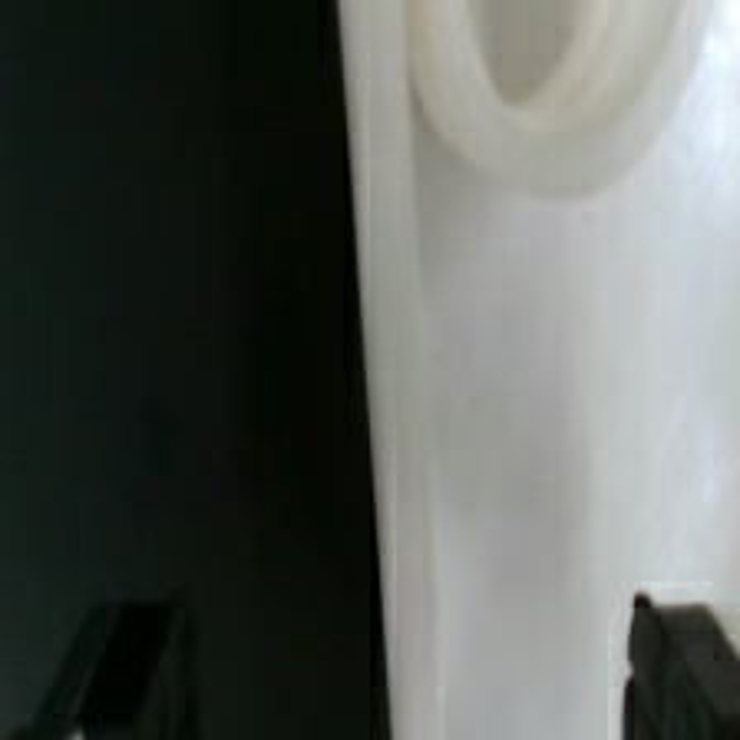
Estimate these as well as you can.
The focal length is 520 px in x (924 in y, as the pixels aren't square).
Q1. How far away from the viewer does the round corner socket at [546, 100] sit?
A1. about 89mm

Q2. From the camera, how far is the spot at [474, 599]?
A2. about 102mm

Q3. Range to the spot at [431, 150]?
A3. about 88mm

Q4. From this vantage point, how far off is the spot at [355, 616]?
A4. about 98mm

